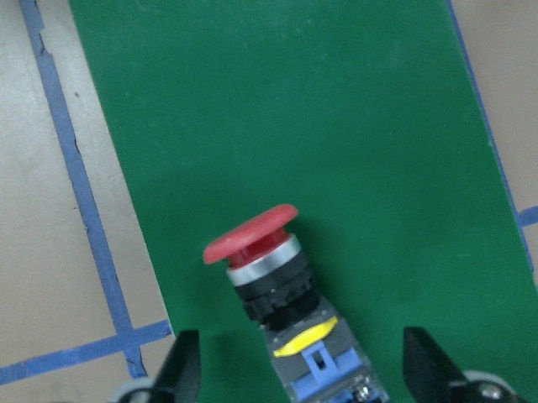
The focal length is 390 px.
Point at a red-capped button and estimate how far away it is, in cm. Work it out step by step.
Position in the image: (256, 237)
Edges: (213, 262), (297, 214)
Apparent size = sqrt((297 - 213)**2 + (262 - 214)**2) = 97 px
True size ~ 3.5 cm
Depth = focal length * true size / apparent size = 390 * 3.5 / 97 = 14.1 cm
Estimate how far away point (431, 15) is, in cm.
15.9
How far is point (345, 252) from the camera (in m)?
0.16
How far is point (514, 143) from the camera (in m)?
0.23
